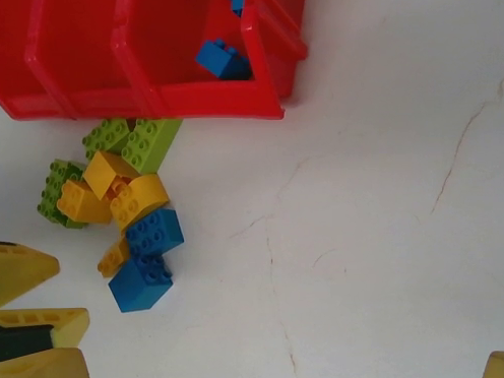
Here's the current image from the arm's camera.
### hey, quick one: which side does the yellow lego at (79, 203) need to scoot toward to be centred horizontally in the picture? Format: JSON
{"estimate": "right"}

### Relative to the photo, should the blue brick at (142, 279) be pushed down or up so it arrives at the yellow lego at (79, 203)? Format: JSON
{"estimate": "up"}

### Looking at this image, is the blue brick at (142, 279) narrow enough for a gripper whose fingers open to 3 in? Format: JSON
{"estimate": true}

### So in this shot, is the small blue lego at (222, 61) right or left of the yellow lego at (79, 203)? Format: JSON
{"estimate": "right"}

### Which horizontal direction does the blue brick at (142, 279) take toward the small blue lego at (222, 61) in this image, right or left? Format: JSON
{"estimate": "right"}

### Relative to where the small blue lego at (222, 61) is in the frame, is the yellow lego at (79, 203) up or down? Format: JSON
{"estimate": "down"}

